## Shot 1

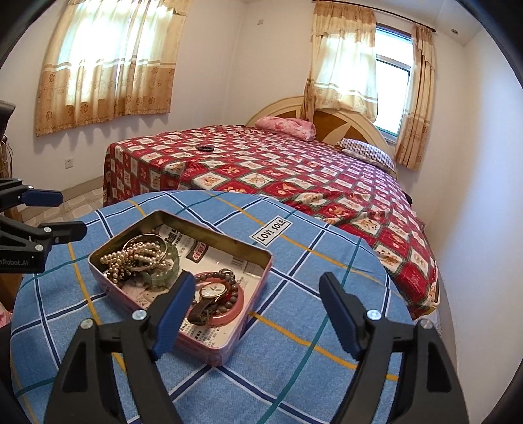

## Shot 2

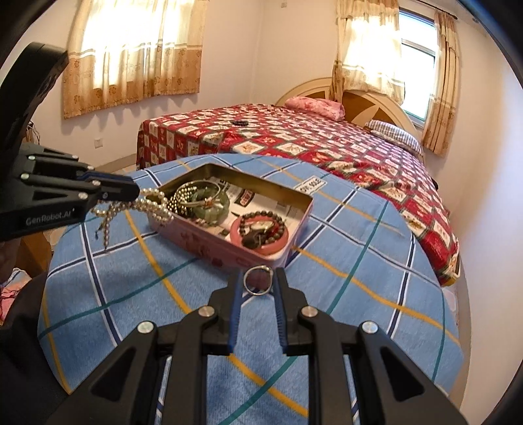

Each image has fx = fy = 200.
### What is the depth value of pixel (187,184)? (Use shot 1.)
60.0 cm

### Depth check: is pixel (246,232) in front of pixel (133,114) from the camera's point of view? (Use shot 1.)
Yes

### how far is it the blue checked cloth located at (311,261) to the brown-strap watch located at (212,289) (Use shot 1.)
16.6 cm

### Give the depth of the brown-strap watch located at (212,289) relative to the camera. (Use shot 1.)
22.5 cm

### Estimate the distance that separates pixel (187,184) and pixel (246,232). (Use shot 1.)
34.6 cm

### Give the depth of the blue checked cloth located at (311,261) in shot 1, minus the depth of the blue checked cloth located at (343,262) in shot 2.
6.8 cm

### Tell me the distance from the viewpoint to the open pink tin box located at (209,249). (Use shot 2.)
21.2 cm

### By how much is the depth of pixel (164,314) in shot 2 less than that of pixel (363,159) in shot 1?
143.7 cm

